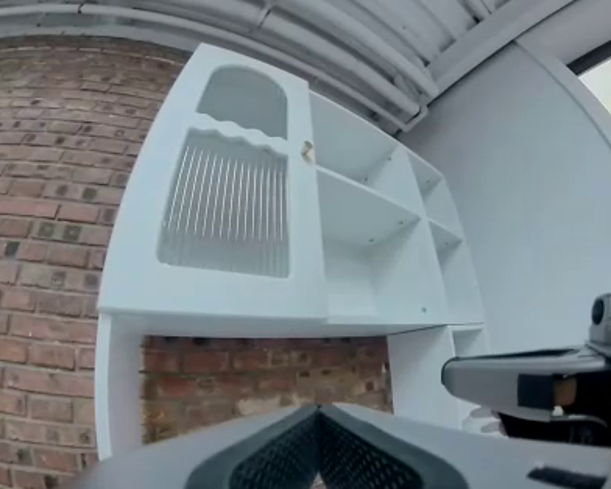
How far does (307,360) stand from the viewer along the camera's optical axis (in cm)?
63.0

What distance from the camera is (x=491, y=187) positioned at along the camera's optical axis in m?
1.064

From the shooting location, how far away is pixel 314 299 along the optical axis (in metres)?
0.341

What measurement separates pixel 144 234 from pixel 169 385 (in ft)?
1.274

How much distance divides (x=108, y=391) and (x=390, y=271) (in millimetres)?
755

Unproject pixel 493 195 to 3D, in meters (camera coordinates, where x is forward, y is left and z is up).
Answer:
(1.048, -0.975, 0.300)

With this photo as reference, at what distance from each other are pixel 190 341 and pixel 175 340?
3.7 cm

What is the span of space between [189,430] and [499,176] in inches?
65.00

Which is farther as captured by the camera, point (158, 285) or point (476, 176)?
point (476, 176)

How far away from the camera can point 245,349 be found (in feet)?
1.836

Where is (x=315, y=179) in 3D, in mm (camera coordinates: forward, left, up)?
(455, -19, 125)

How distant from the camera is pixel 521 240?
2.881ft

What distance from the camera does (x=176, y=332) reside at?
16.93 inches

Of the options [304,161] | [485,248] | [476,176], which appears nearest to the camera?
[304,161]

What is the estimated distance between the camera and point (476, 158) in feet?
3.848

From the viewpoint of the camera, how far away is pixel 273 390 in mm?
544

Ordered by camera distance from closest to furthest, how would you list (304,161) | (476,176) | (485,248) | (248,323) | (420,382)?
(248,323) < (304,161) < (420,382) < (485,248) < (476,176)

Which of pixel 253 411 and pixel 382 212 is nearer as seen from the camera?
pixel 253 411

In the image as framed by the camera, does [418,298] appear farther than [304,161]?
Yes

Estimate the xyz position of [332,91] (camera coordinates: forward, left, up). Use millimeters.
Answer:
(1339, -152, 932)

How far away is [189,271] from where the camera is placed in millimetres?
275

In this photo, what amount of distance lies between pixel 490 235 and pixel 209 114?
1.281 meters

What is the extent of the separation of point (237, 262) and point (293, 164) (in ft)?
0.740
